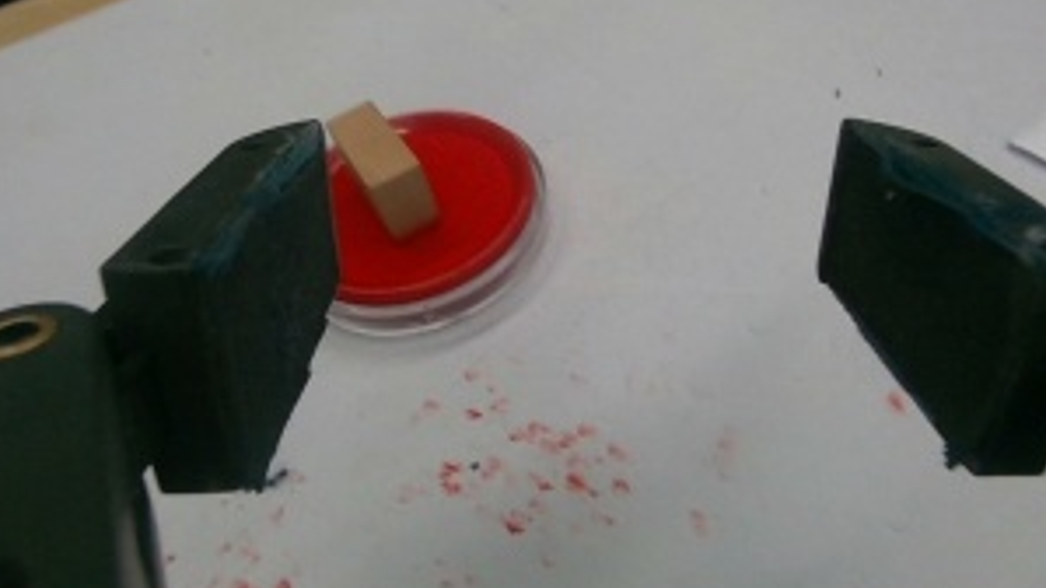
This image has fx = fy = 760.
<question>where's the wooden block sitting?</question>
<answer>It's on the red round dish.</answer>
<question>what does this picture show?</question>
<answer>A gripper's view of a white tabletop with red marks, and a wooden block on a round red dish between or just behind the dark fingers.</answer>
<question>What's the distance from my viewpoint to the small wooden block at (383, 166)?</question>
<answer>about 199 mm</answer>
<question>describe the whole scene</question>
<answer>A red round dish with a clear rim sits on a white surface, with a small wooden block resting on it. Two dark gripper fingers come in from the left and right, and the left one covers part of the dish. Red smudges and a few dark specks are scattered over the surface.</answer>
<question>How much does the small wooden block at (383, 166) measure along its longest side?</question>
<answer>about 40 mm</answer>
